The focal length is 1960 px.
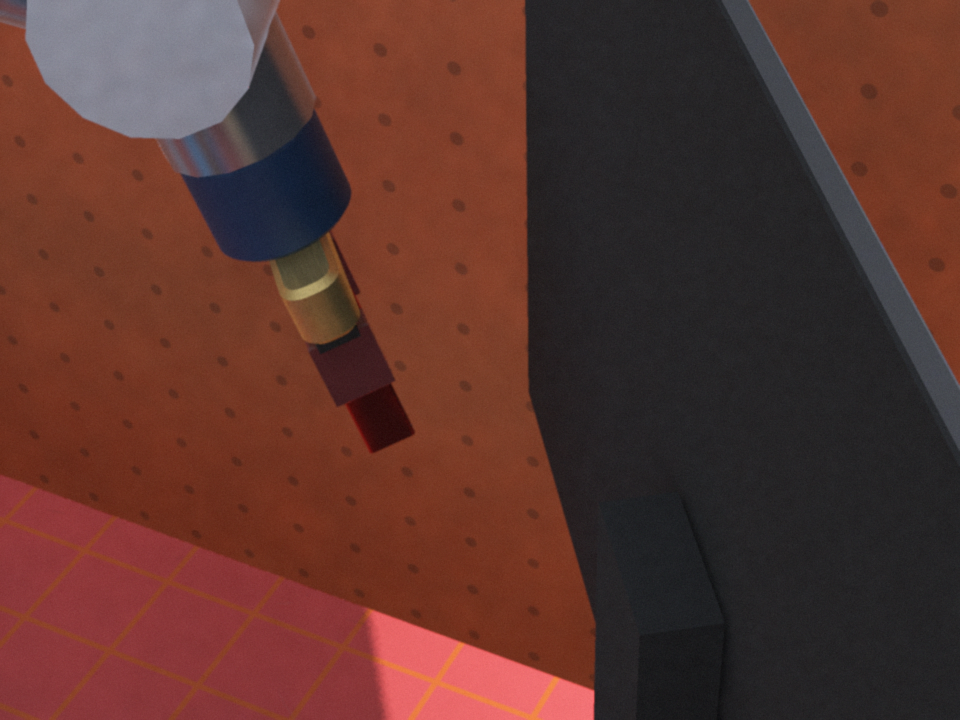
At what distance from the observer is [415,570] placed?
4.011 feet

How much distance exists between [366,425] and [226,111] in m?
0.173

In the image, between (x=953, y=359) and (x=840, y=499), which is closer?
(x=840, y=499)

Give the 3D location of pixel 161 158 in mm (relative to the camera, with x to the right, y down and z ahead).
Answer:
(-179, -113, 1103)

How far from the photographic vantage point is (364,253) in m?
1.074

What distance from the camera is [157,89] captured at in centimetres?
73.0

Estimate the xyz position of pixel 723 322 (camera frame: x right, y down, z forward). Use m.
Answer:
(0.065, -0.010, 0.524)

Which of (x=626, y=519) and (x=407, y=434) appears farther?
(x=407, y=434)

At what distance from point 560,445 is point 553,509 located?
294 mm

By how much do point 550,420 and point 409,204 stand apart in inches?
8.60

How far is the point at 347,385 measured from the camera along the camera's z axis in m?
0.820

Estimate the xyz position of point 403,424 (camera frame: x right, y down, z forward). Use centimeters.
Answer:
(-3.3, 2.8, 85.2)

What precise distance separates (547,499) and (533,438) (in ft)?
0.148

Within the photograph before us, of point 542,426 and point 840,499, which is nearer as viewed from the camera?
point 840,499

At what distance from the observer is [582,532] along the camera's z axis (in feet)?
2.656

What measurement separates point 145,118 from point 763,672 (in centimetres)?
34.0

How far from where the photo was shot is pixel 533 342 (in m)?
0.881

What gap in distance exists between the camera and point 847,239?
41.2 centimetres

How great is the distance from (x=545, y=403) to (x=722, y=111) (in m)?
0.381

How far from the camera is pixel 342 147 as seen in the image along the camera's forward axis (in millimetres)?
1033

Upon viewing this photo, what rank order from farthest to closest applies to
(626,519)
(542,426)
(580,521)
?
(542,426) > (580,521) > (626,519)

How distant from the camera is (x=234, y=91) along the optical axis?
727 mm

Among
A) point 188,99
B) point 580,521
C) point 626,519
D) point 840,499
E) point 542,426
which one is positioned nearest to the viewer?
point 840,499
